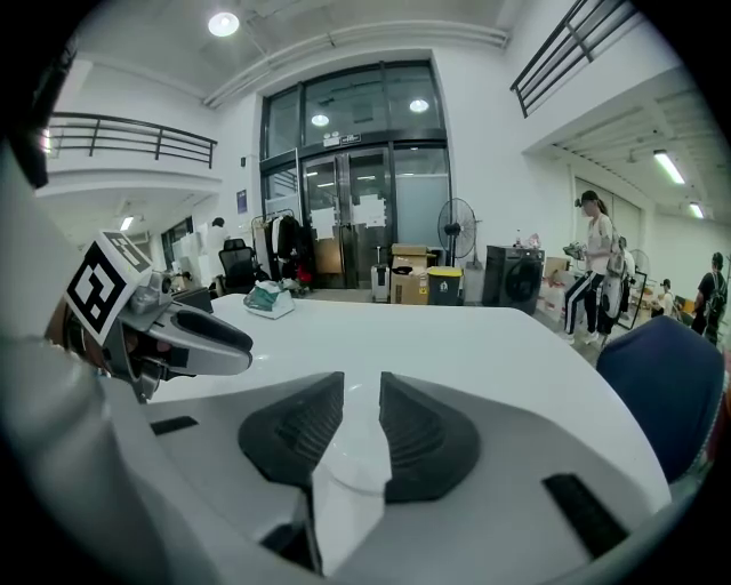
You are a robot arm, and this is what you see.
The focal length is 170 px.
Prompt: is the spot at (x=419, y=297) closer than 400 centimetres to the camera
(A) Yes
(B) No
Response: A

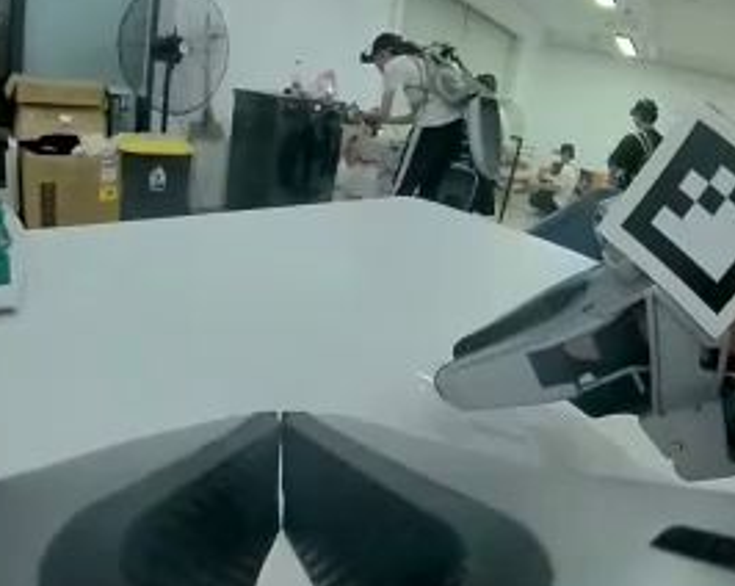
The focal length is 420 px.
Prompt: is the spot at (x=120, y=324) closer than 10 centimetres to the camera
(A) Yes
(B) No
Response: B

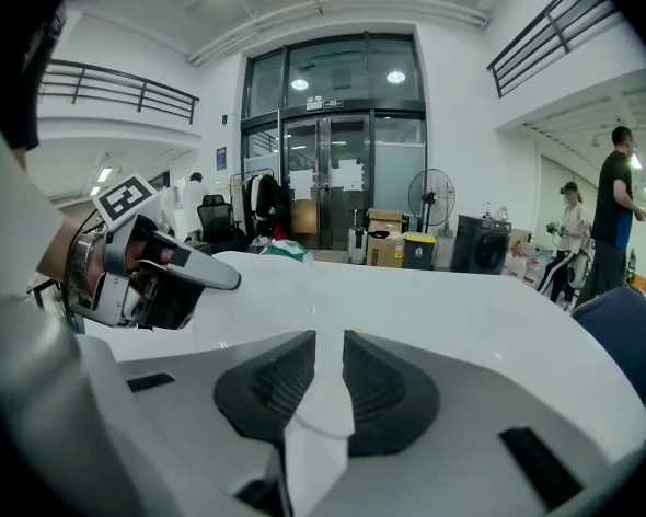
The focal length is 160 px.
Prompt: is the spot at (x=468, y=293) closer than 70 centimetres to the camera
(A) Yes
(B) No
Response: A

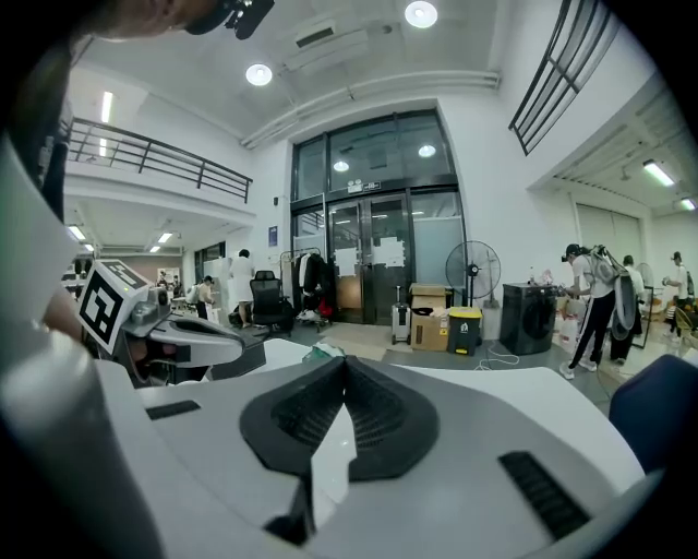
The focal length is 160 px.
Prompt: is the spot at (x=459, y=138) closer than 90 centimetres to the camera
(A) Yes
(B) No
Response: B

